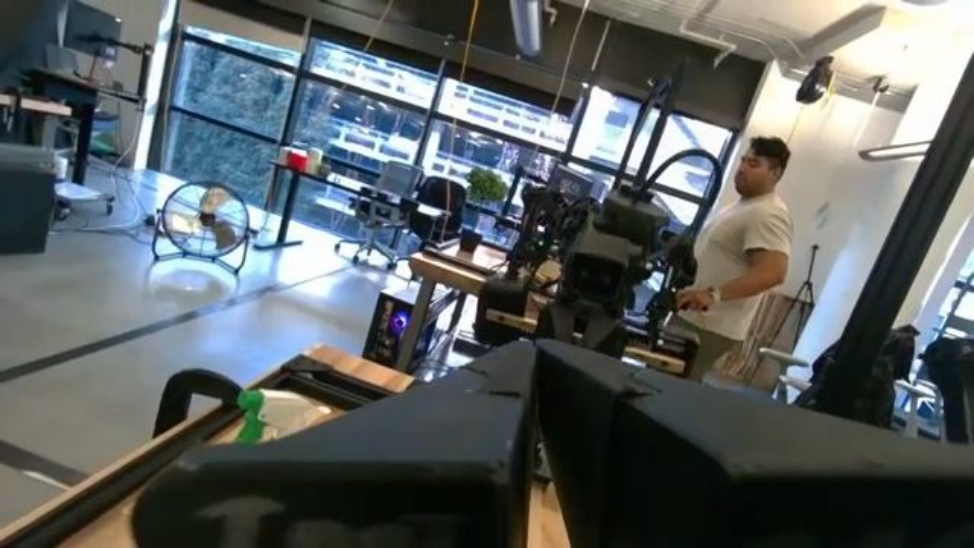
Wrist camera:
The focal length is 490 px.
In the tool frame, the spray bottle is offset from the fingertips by 18 cm left, 19 cm down and 25 cm forward.
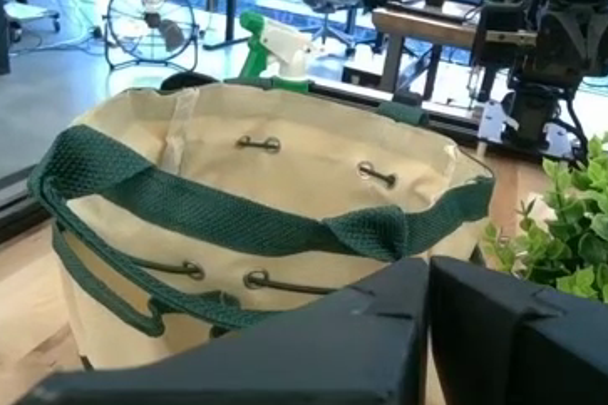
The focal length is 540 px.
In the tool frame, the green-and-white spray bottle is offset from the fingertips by 9 cm left, 2 cm up and 36 cm forward.
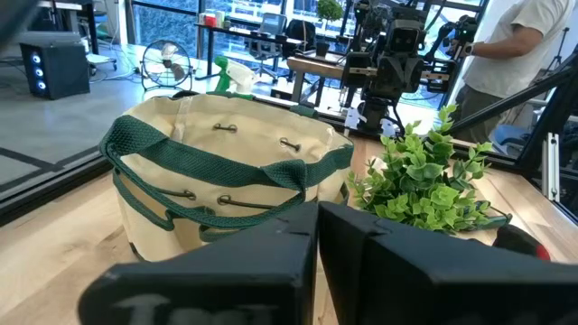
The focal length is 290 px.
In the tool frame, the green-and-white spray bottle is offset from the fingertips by 9 cm left, 4 cm up and 35 cm forward.
